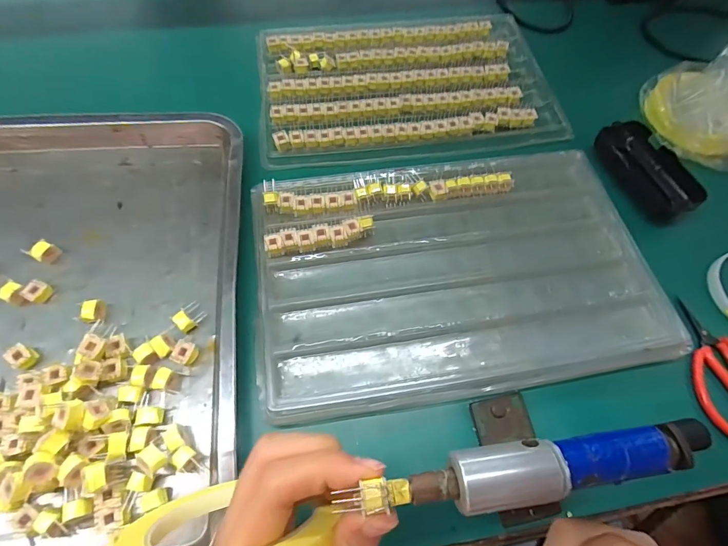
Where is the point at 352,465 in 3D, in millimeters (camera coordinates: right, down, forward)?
(-5, 82, 163)

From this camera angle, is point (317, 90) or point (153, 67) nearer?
point (317, 90)

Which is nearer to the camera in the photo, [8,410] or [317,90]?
[8,410]

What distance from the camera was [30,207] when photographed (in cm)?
35.0

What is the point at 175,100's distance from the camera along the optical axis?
0.605 meters

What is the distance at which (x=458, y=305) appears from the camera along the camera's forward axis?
0.316m

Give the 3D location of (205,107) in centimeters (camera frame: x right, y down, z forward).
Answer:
(-25.6, -26.6, 61.8)

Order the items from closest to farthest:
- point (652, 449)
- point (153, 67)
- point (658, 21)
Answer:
point (652, 449) < point (658, 21) < point (153, 67)

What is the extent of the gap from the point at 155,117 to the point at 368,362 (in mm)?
309

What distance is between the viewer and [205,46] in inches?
22.89

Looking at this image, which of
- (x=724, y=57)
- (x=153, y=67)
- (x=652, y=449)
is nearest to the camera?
(x=652, y=449)

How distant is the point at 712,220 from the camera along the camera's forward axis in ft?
1.321

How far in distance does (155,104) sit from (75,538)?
0.576m

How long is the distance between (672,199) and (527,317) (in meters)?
0.203

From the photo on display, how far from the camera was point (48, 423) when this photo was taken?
250mm

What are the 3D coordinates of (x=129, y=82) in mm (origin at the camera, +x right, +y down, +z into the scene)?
(-351, -285, 576)

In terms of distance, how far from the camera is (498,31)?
0.495m

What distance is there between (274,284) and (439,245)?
0.145 m

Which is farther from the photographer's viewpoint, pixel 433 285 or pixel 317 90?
pixel 317 90

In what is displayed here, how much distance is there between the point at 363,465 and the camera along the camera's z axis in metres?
0.164

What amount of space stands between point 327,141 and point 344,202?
0.086 meters

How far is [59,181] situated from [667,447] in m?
0.490

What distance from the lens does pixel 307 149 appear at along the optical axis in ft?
1.270
